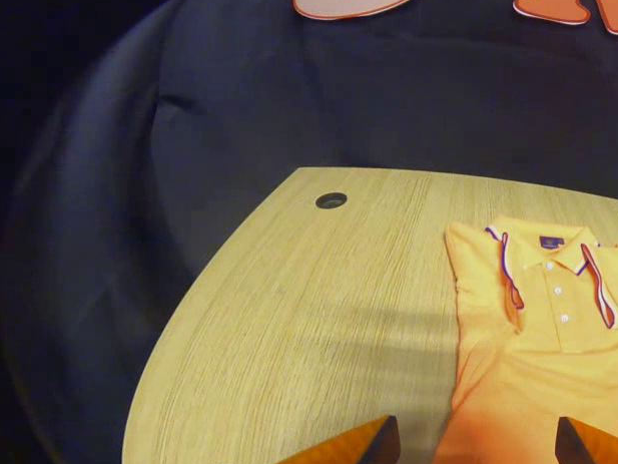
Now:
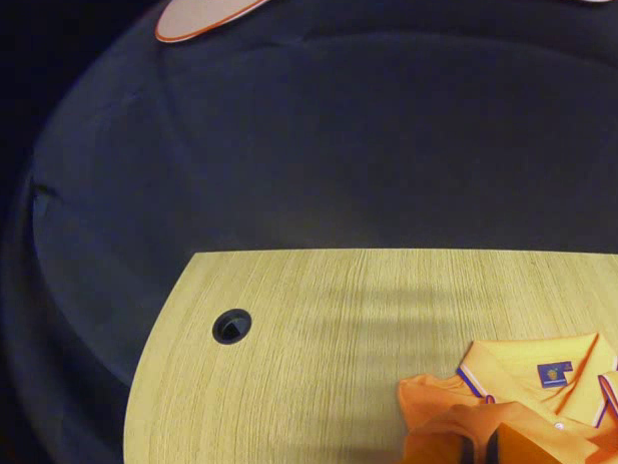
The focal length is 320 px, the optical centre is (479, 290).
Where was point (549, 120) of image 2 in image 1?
[554, 93]
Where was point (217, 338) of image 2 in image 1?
[319, 206]
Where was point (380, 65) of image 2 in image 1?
[460, 56]
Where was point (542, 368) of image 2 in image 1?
[543, 238]
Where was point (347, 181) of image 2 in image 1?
[430, 121]
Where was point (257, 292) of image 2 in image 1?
[352, 186]
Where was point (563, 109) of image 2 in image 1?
[563, 87]
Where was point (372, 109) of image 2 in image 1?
[452, 79]
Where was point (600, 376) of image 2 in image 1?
[583, 244]
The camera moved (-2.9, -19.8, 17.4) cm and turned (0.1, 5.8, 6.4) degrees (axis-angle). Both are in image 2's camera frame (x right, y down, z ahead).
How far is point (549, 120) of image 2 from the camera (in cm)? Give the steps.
Same point in image 1: (554, 93)
Lens distortion: too large to triangulate
Estimated depth: about 27.7 cm
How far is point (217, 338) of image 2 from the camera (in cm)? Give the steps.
Same point in image 1: (319, 206)
Lens distortion: too large to triangulate
Estimated depth: about 29.5 cm
